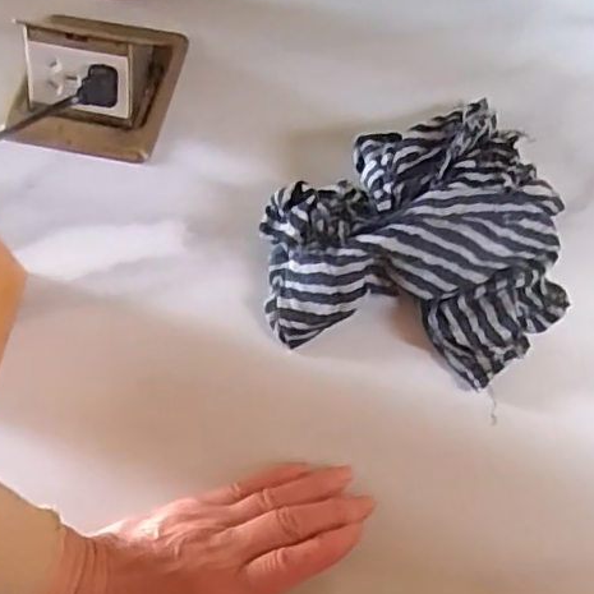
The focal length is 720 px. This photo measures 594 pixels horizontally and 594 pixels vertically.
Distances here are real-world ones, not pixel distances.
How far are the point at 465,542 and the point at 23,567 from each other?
23.2cm

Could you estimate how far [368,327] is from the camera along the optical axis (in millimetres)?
452

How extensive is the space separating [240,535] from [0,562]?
0.116m

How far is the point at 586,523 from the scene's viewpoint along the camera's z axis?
0.408 metres

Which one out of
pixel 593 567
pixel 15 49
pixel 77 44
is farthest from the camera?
pixel 15 49

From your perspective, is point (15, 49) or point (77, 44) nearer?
point (77, 44)

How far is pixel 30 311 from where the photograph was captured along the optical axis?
1.507 ft

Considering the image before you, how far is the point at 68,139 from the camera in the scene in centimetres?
50.1

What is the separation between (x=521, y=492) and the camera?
16.32 inches

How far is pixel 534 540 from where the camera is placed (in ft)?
1.322

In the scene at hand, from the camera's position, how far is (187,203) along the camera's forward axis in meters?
0.486

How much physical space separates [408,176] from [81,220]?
0.220 m

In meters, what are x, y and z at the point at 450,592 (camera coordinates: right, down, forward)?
(0.083, 0.160, 0.390)

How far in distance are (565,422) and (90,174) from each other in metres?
0.350

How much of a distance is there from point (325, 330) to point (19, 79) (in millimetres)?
293

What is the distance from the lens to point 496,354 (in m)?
0.430

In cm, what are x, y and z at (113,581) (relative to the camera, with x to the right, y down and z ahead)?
(-9.1, 14.1, 35.4)

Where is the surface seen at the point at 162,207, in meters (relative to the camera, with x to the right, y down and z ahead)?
(-0.091, -0.060, 0.487)

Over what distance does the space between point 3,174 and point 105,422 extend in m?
0.196

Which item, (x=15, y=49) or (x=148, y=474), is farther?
(x=15, y=49)

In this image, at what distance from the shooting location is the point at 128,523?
39.5 centimetres

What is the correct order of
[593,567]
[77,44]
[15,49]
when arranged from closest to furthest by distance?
[593,567] → [77,44] → [15,49]

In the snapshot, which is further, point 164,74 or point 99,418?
point 164,74
